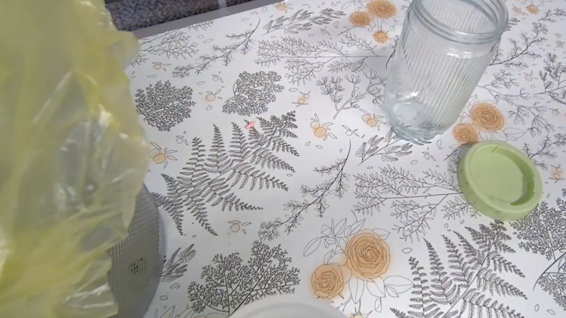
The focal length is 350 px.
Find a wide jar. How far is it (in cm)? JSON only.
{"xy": [458, 15], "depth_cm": 29.6}
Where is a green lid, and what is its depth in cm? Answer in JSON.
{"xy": [500, 176], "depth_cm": 35.9}
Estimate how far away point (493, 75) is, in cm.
44.6
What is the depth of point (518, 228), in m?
0.338
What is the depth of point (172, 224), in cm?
30.2
